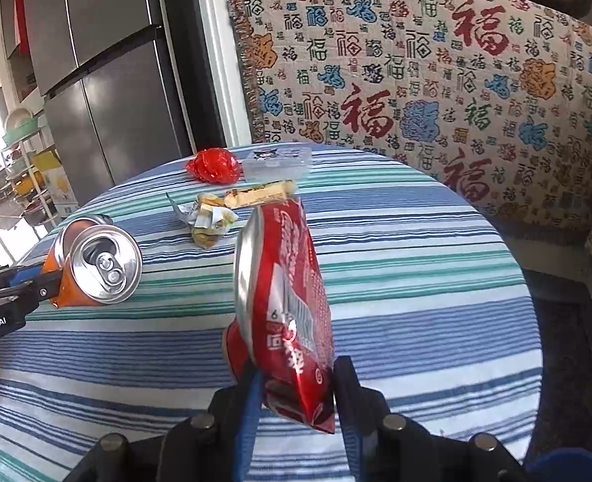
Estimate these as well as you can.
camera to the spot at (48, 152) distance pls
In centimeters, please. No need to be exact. 116 centimeters
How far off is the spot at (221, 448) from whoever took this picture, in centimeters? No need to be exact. 6 centimeters
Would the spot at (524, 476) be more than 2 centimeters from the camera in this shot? Yes
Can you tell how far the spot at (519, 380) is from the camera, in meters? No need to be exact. 0.16 meters
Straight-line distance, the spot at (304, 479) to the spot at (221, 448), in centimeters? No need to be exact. 10 centimeters
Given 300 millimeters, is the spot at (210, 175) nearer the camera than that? No
